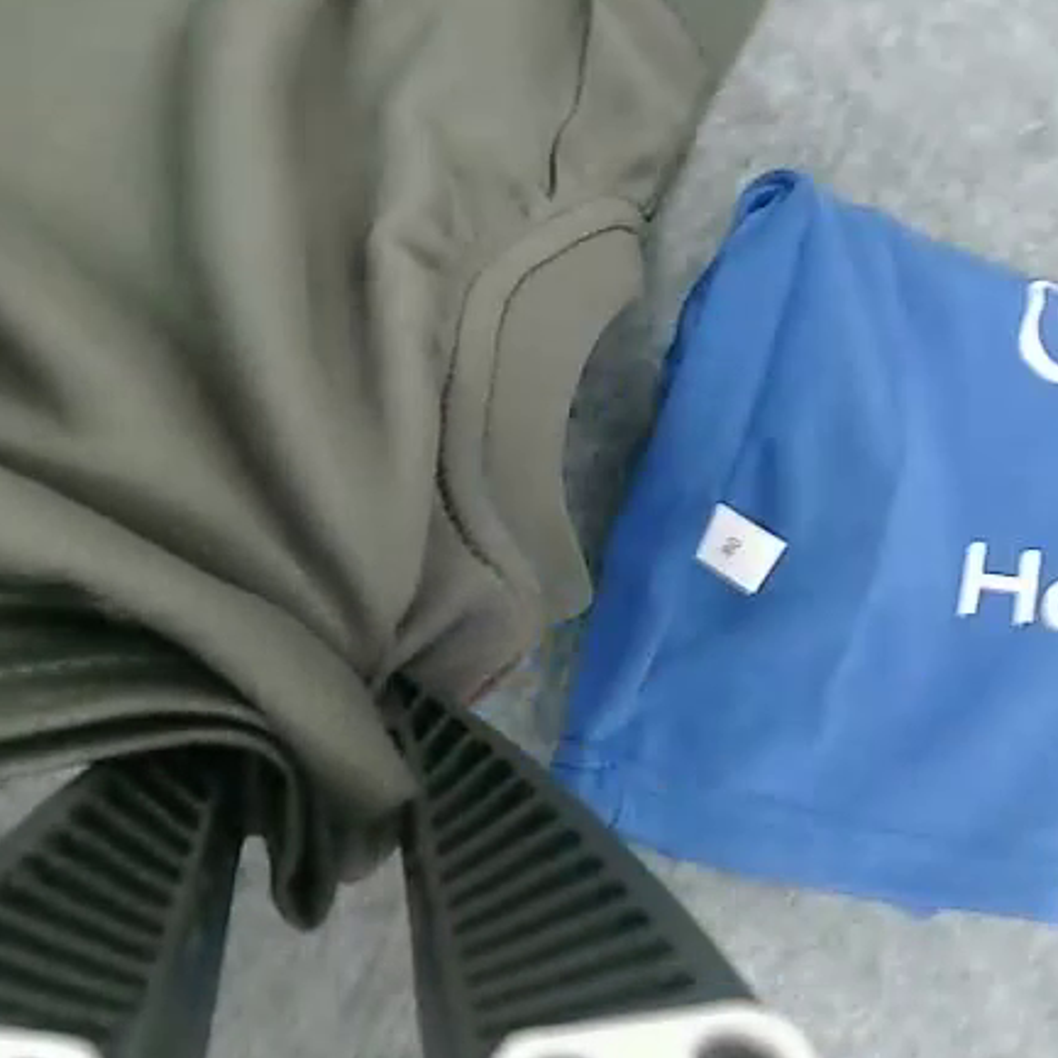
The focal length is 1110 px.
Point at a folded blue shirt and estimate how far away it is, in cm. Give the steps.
Position in the image: (875, 592)
Opposite edges: (799, 882), (953, 248)
Apparent size = sqrt((953 - 799)**2 + (882 - 248)**2) = 652 px
Actual size ~ 15.9 cm
Depth = focal length * actual size / apparent size = 1110 * 15.9 / 652 = 27.1 cm
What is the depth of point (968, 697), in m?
0.27
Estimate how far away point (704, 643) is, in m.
0.26
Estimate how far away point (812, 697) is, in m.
0.27
